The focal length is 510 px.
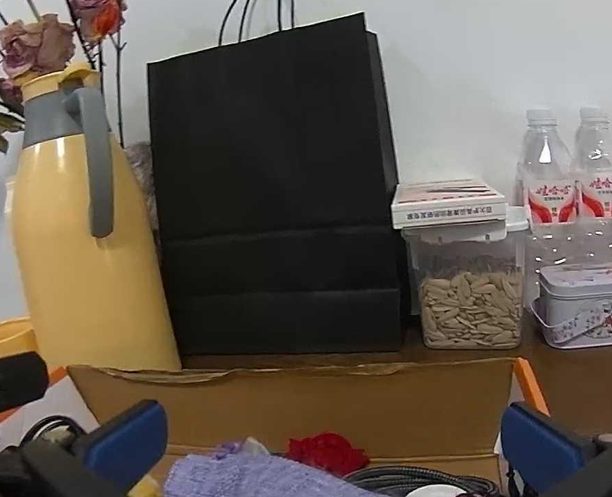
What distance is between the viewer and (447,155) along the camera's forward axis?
555 millimetres

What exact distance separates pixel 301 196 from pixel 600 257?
31.8cm

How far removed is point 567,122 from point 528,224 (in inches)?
7.07

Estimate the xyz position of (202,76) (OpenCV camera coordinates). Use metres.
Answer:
(-0.109, -0.181, 0.510)

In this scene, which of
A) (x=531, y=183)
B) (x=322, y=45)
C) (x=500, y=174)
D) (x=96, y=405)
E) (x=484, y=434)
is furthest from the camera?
(x=500, y=174)

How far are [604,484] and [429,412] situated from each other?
0.238 meters

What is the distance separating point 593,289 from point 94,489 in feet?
1.481

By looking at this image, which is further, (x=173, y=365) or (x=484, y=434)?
(x=173, y=365)

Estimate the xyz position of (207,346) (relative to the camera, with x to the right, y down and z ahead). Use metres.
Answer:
(-0.109, 0.106, 0.551)

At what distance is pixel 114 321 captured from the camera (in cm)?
42.9

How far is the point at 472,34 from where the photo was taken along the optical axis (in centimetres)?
51.7

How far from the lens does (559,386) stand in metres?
0.367

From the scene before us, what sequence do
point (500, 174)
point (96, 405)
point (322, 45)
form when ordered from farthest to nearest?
point (500, 174) > point (322, 45) > point (96, 405)

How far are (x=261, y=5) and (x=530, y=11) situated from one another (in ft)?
1.030

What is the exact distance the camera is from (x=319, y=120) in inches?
18.66

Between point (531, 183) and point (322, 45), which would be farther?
point (531, 183)

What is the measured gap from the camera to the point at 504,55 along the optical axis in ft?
1.680

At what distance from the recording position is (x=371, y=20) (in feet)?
1.785

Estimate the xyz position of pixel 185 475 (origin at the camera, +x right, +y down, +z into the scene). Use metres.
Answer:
(-0.058, 0.106, 0.220)

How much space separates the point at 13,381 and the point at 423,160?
492 mm

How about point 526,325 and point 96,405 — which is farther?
point 526,325

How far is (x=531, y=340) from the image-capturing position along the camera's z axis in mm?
456

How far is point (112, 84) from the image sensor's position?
0.617m
